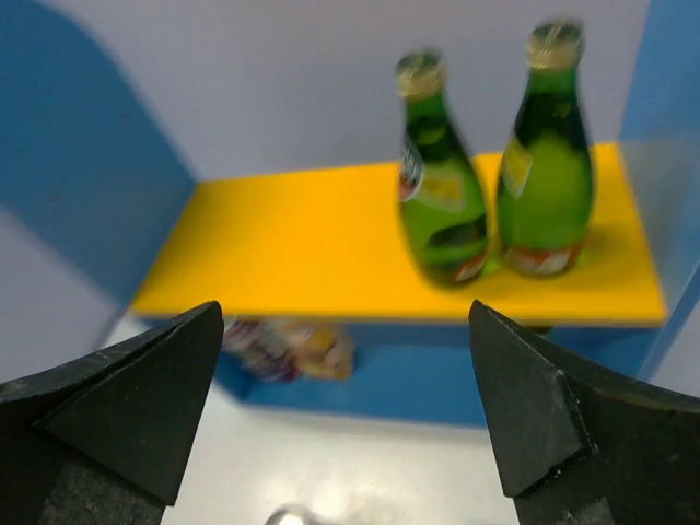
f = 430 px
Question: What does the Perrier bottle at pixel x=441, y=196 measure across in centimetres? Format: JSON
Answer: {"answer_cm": 4.6}

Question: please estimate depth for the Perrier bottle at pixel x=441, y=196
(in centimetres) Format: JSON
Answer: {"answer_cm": 28.6}

